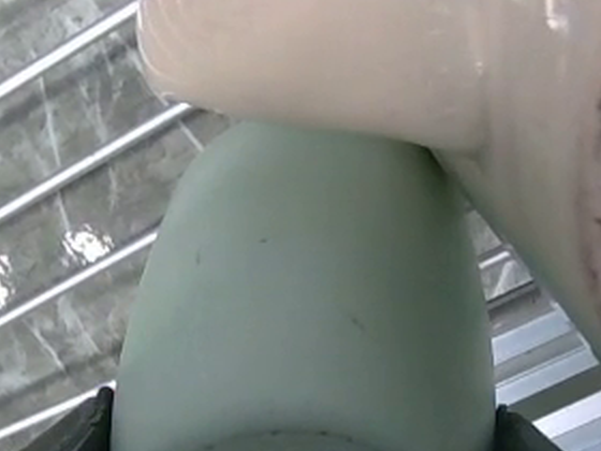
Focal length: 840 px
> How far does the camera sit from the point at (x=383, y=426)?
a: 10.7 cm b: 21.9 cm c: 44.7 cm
a: 10.7 cm
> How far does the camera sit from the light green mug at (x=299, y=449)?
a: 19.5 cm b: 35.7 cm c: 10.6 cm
c: 10.6 cm
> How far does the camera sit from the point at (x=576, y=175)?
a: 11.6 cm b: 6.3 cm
b: 6.3 cm
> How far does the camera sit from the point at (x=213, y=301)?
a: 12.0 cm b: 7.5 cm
a: 12.0 cm
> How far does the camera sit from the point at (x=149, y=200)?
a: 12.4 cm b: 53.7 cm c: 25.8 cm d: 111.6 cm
c: 25.8 cm
